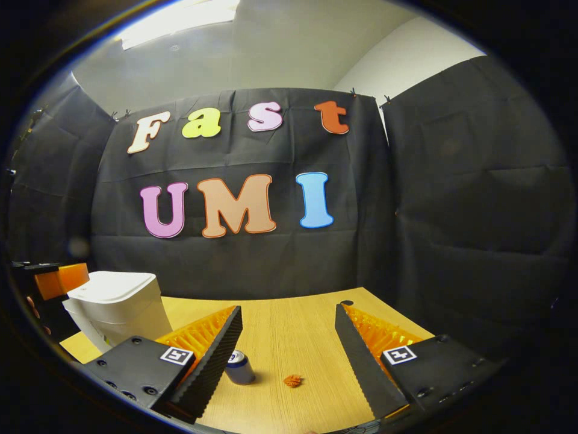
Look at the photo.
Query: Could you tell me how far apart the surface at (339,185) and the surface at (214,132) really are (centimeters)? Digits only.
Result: 86.8
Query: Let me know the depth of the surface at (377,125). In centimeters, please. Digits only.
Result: 123.0
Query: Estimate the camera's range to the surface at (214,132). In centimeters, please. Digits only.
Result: 109.1
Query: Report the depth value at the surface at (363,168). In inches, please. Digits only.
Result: 46.6
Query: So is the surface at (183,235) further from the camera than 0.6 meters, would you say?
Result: Yes.
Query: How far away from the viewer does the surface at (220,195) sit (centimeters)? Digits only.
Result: 104.4
